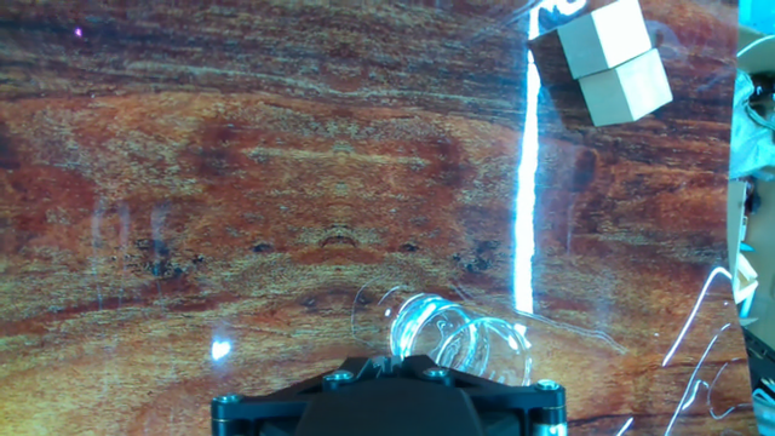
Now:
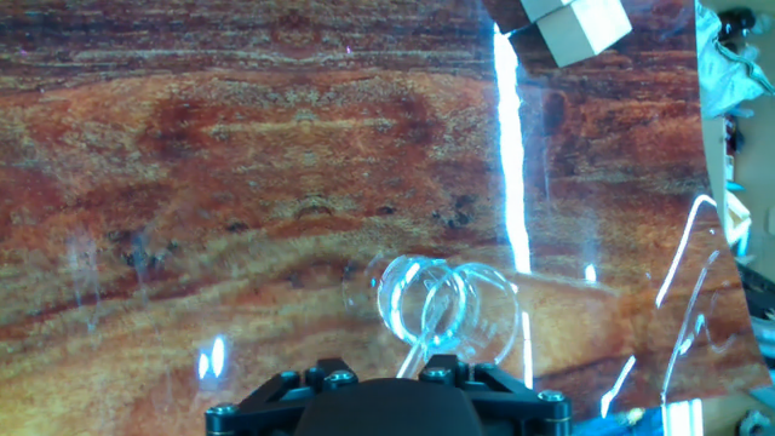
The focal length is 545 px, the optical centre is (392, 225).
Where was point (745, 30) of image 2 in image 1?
[774, 95]
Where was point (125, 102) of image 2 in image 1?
[171, 115]
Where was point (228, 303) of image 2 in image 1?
[244, 321]
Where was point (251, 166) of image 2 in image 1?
[284, 191]
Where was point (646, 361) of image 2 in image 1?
[642, 423]
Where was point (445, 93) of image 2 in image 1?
[480, 140]
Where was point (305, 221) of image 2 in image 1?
[329, 249]
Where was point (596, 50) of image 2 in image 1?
[635, 116]
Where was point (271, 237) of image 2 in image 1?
[294, 262]
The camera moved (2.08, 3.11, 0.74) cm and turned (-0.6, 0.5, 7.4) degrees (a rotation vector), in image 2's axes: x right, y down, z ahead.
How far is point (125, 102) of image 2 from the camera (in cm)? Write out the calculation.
Match in image 1: (171, 115)
Lens distortion: small
Corrected for the turn = (171, 115) rotated by (0.6, -0.5, -7.4) degrees = (152, 139)
Disparity in y = 139 - 102 = 37 px
Pixels from centre = 139 - 225 = -86 px
Depth = (focal length * move down - pixels from centre * move ahead) / disparity = (545 * 3.11 - (-86) * 0.74) / 37 = (1694.95 - (-63.64)) / 37 = 1758.59 / 37 = 47.5 cm
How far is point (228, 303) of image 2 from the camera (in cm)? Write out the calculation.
Match in image 1: (244, 321)
Lens distortion: small
Corrected for the turn = (244, 321) rotated by (0.6, -0.5, -7.4) degrees = (252, 334)
Disparity in y = 334 - 303 = 31 px
Pixels from centre = 334 - 225 = 109 px
Depth = (focal length * move down - pixels from centre * move ahead) / disparity = (545 * 3.11 - 109 * 0.74) / 31 = (1694.95 - 80.66) / 31 = 1614.29 / 31 = 52.1 cm
